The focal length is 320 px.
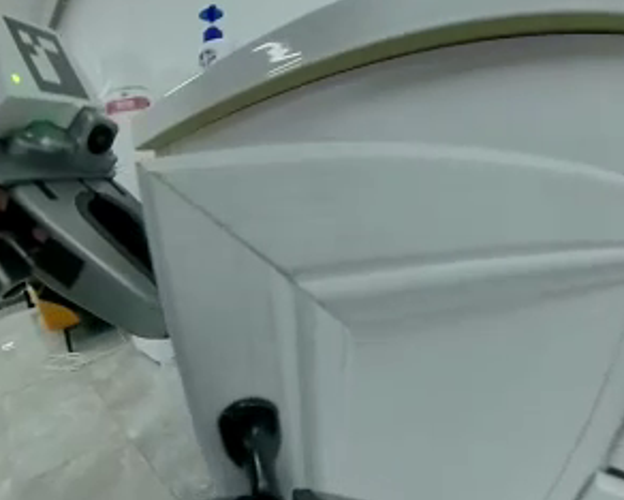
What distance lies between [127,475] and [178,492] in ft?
0.584

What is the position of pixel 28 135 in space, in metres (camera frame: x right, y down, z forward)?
(-0.137, -0.067, 0.130)

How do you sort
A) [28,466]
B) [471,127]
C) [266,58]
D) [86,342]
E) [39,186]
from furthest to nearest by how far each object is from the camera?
1. [86,342]
2. [28,466]
3. [266,58]
4. [471,127]
5. [39,186]

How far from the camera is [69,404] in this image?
95.5cm

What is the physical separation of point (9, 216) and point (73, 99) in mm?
73

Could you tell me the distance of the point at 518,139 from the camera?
213 mm

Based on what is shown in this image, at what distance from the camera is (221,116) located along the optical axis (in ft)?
1.275

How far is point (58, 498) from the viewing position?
52.6 cm

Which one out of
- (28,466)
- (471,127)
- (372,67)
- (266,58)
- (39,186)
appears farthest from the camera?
(28,466)

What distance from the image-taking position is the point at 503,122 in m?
0.217

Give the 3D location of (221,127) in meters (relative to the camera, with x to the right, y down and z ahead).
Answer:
(-0.109, -0.156, 0.399)

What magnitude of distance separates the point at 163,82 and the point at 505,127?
1522 millimetres

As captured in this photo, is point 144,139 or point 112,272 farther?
point 144,139

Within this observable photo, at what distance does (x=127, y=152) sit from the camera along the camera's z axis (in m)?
1.228

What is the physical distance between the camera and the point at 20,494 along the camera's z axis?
512 millimetres

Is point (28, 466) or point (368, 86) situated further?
point (28, 466)

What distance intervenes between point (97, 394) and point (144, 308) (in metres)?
1.284

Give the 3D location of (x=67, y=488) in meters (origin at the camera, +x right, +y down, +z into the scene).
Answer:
(-0.669, 0.616, 0.566)

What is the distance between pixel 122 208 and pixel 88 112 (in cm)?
6.3

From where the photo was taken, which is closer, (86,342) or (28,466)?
(28,466)

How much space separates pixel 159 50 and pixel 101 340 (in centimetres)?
152.5

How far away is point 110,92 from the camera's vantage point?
1147 mm

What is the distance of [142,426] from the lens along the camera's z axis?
2.763 feet
